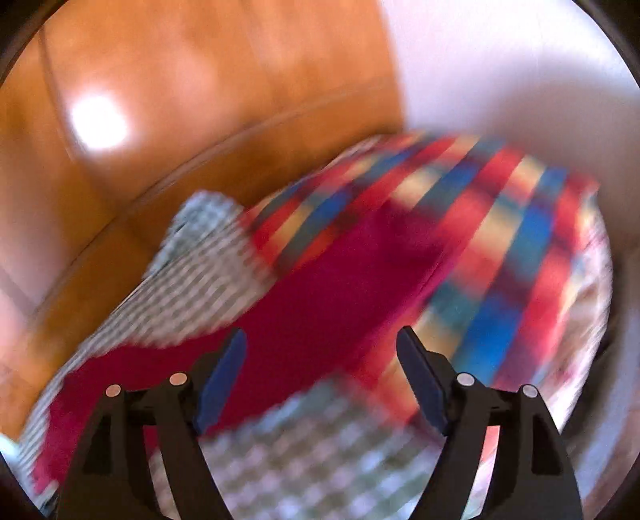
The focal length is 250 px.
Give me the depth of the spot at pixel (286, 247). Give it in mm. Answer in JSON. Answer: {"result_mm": 297}
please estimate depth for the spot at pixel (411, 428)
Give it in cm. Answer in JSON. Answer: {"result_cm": 14.9}
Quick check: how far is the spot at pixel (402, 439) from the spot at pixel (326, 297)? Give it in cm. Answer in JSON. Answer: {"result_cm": 14.5}
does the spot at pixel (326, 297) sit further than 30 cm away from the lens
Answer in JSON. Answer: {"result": false}
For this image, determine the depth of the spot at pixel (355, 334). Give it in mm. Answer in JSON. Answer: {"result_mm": 202}
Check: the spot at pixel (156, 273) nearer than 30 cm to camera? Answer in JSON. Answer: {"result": false}
